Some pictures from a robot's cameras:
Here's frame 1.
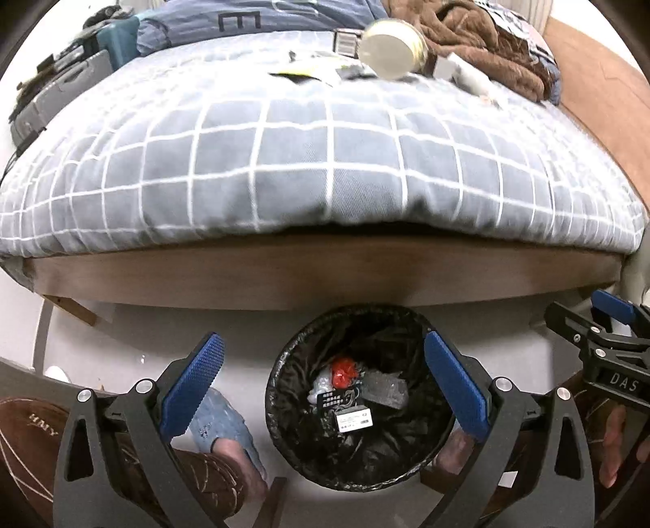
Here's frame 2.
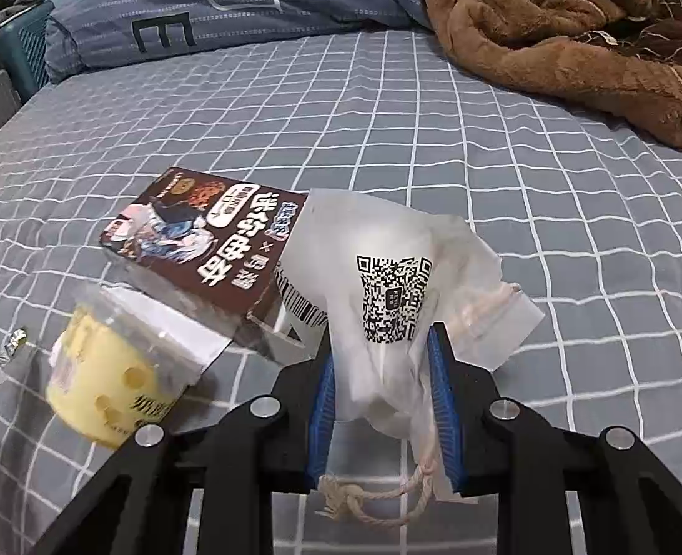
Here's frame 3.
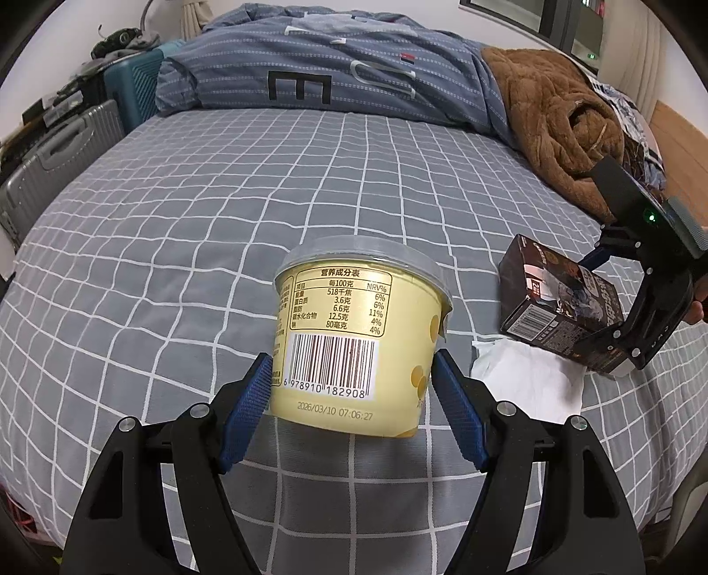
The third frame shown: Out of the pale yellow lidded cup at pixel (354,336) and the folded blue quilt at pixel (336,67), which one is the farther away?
the folded blue quilt
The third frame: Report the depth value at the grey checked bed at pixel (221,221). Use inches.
10.0 inches
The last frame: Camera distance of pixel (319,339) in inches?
3.5 inches
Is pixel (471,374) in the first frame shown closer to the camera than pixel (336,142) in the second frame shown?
yes
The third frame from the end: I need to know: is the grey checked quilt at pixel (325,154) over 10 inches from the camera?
no
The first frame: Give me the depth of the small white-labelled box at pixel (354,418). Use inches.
17.3 inches
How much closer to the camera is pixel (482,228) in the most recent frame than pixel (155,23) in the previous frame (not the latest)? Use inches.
12.0 inches
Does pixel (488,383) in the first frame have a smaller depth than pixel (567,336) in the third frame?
yes
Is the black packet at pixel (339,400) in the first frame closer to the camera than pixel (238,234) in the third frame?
no
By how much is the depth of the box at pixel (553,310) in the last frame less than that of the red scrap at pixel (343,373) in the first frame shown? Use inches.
12.8 inches
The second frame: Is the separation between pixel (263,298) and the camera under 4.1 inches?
no
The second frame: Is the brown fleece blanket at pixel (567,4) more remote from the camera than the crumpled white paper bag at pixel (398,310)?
yes
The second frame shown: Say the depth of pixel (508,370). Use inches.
8.0 inches
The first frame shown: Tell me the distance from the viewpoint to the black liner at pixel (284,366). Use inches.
12.5 inches
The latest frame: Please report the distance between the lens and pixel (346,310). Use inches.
3.5 inches
